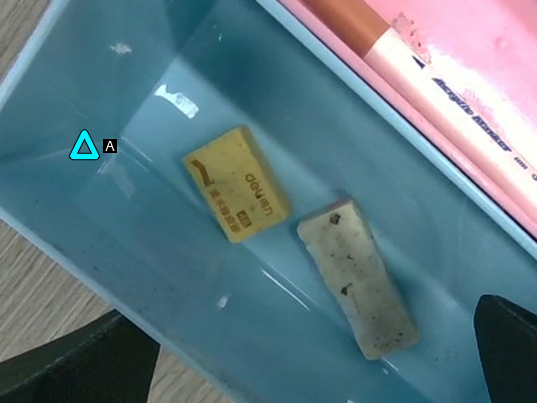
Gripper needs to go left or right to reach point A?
Left
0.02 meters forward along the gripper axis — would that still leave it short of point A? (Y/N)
Y
